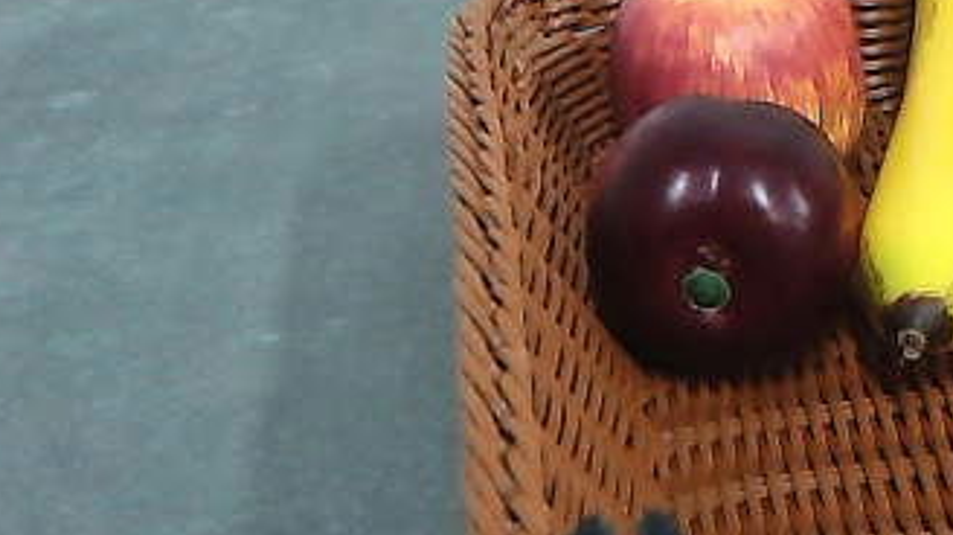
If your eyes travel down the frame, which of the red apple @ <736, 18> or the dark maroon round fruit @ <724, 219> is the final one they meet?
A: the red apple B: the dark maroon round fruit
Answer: B
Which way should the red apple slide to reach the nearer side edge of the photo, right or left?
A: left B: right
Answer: B
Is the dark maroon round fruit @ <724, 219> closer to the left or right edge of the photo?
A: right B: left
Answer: A
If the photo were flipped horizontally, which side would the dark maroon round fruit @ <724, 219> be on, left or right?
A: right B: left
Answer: B
